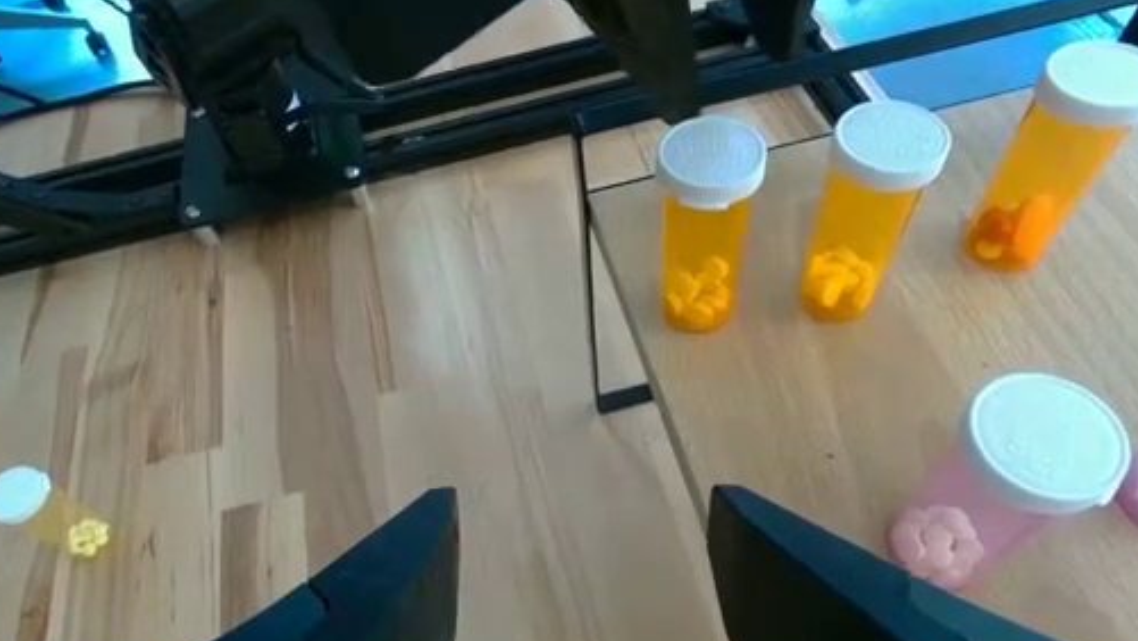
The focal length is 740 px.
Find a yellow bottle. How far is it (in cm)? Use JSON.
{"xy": [1105, 82], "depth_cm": 18.1}
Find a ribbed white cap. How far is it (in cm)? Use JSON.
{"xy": [1048, 446], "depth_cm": 13.2}
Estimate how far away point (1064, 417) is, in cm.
13.4
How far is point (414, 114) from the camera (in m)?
0.519
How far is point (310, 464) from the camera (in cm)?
39.1
